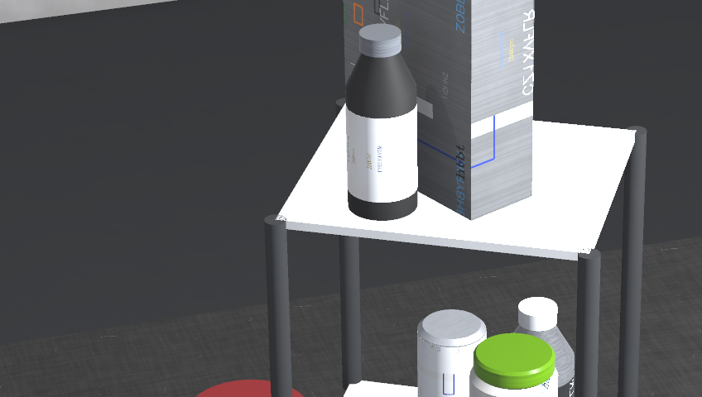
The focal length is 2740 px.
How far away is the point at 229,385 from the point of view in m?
2.29

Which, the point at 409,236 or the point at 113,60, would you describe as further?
the point at 113,60

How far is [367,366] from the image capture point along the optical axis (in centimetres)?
232.2

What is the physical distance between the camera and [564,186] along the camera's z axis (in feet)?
6.68

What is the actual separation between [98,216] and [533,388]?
2.15 m

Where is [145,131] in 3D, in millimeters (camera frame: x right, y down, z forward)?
(-328, -108, 4374)

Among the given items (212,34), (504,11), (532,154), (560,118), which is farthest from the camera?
(212,34)

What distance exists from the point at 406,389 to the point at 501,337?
0.706 ft

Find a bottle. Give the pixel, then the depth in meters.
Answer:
(381, 128), 1.960 meters

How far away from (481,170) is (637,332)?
0.28m

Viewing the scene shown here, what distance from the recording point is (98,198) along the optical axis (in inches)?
164.23

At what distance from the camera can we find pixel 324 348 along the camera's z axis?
2349mm

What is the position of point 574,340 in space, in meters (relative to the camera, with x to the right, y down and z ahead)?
(0.191, 0.122, 2.354)

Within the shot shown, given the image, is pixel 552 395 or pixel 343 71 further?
pixel 343 71

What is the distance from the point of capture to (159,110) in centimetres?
444.0

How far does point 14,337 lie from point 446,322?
1.79 meters

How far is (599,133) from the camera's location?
211.4 centimetres

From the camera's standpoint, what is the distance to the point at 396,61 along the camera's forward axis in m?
1.95
